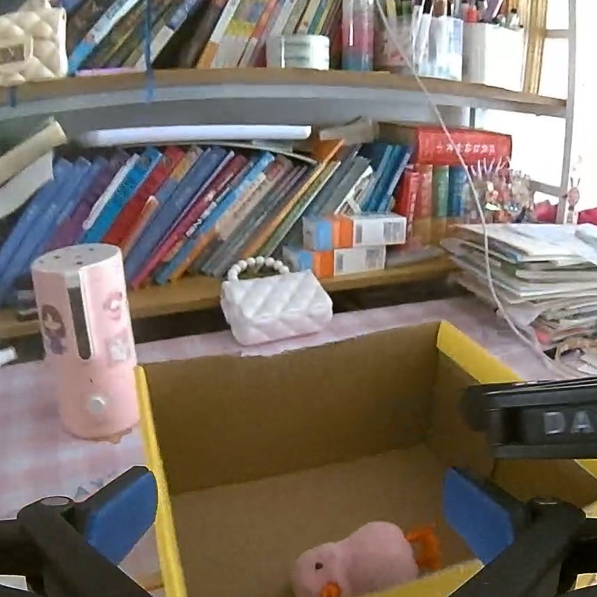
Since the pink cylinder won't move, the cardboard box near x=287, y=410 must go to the left in the image to meet it.
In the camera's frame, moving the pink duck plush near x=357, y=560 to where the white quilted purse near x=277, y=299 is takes 2.5 inches to the left, 7.1 inches up and 13.5 inches forward.
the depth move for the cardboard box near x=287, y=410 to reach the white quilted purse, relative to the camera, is farther
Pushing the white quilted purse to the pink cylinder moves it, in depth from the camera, closer
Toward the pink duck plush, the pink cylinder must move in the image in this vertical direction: down.
